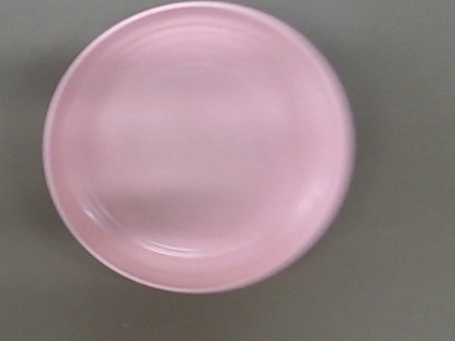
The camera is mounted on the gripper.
Does a 0.5 metres opening suffice to grasp the pink plate located at (198, 145) across its width? -> yes
distance from camera to the pink plate located at (198, 145)? Give it in meters. -> It's roughly 0.389 metres from the lens.
